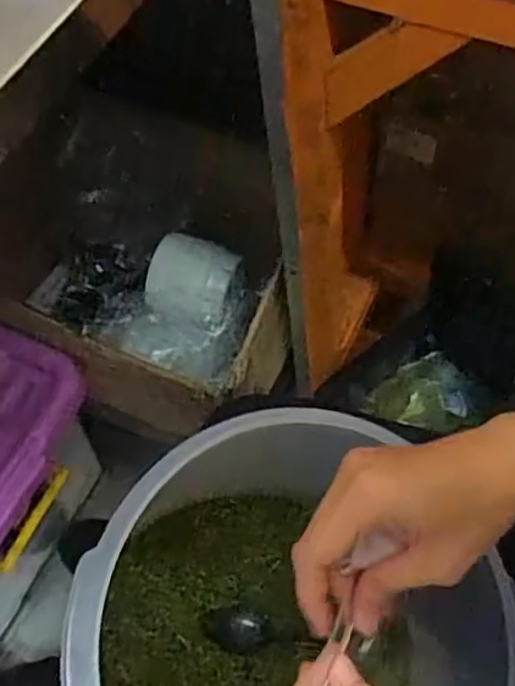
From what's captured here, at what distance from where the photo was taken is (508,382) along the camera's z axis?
0.896 m

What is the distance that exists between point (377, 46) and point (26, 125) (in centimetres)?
60.1

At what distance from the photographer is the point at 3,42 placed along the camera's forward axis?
467 mm

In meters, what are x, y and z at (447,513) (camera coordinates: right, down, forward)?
(0.083, 0.075, 0.289)

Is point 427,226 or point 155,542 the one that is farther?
point 427,226

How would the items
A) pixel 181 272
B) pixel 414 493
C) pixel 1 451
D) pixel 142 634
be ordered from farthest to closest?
1. pixel 181 272
2. pixel 1 451
3. pixel 142 634
4. pixel 414 493

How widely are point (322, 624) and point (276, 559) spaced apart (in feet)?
0.740

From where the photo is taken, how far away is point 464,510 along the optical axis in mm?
290

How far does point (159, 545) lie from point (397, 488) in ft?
0.976

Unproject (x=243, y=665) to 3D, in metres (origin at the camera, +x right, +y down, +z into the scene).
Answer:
(-0.009, 0.244, 0.505)

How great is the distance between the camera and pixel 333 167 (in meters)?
0.629

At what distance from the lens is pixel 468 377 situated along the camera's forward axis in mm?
938

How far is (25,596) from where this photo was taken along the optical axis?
3.182ft

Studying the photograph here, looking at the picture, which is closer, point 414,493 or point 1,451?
point 414,493

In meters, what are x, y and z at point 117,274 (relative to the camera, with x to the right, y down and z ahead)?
(-0.203, -0.096, 1.094)

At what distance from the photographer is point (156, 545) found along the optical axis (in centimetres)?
53.9

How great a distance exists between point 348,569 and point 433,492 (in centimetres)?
5.6

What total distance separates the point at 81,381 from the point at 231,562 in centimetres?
40.7

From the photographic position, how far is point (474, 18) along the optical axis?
0.445 meters

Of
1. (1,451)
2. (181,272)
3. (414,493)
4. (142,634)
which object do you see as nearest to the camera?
(414,493)

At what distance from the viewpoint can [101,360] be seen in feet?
2.725

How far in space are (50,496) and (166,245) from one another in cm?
40.2
